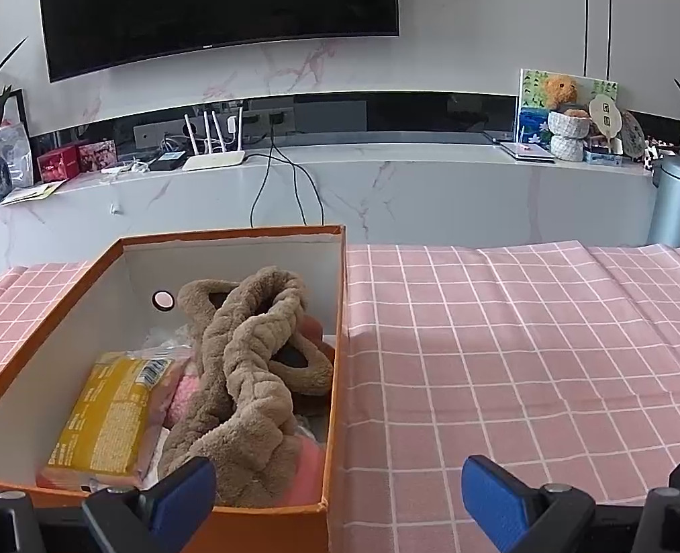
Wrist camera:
Euclidean distance pixel x=46, y=184 to the orange box at x=262, y=542:
75.2 inches
camera-nearest of pixel x=79, y=354 and pixel x=650, y=24:
pixel x=79, y=354
the yellow pack z-depth:
11.9 inches
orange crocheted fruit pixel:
not in view
pixel x=146, y=175 depth:
61.6 inches
